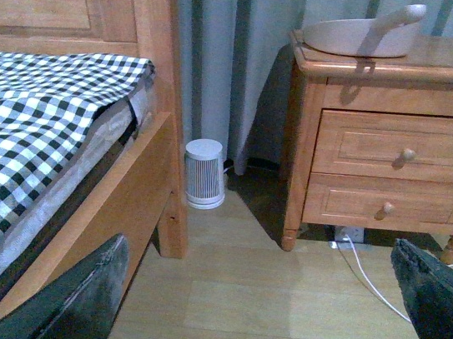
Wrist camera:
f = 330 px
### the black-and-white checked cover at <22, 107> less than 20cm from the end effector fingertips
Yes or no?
no

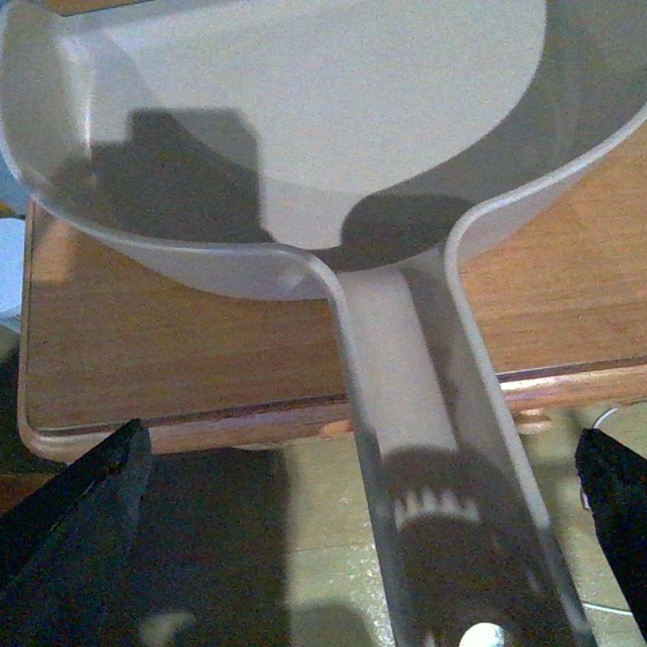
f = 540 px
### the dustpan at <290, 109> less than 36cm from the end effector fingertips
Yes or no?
yes

